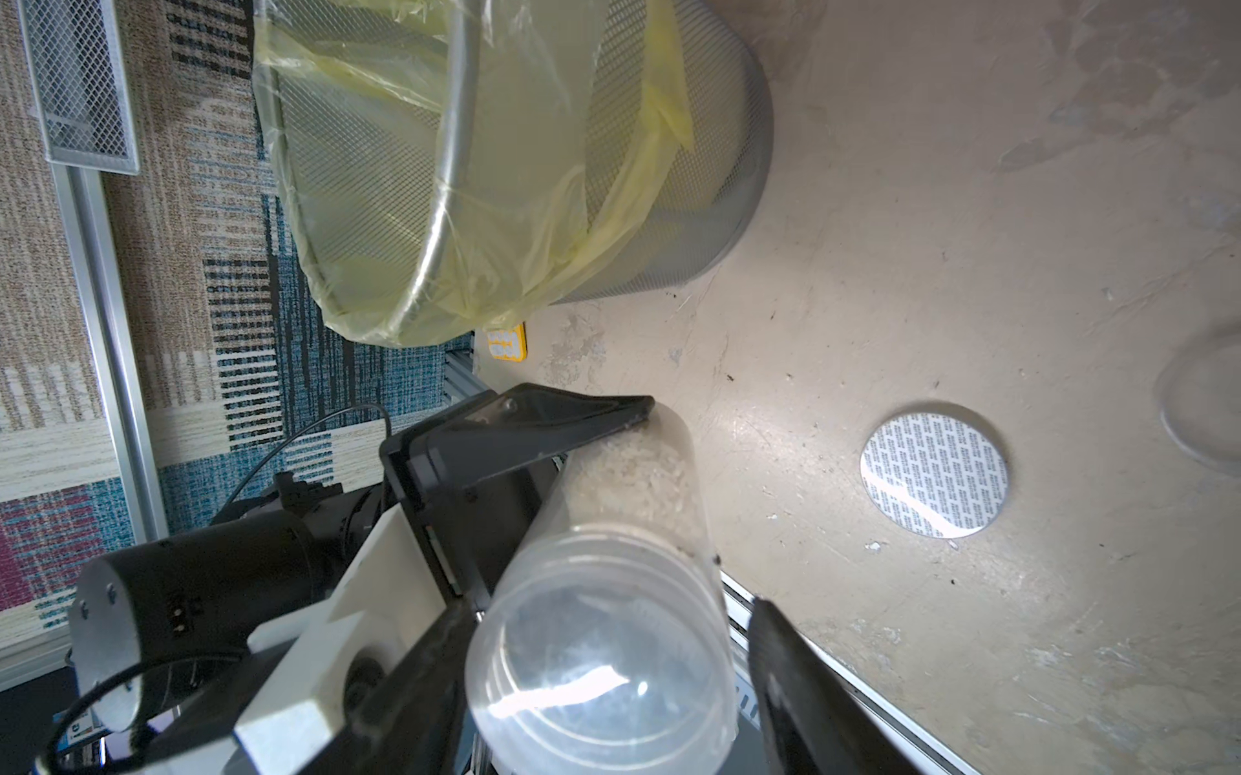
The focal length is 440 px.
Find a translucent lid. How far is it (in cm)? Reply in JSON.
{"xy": [596, 666], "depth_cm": 8.7}
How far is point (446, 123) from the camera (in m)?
0.149
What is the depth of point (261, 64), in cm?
28.7
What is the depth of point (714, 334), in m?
0.408
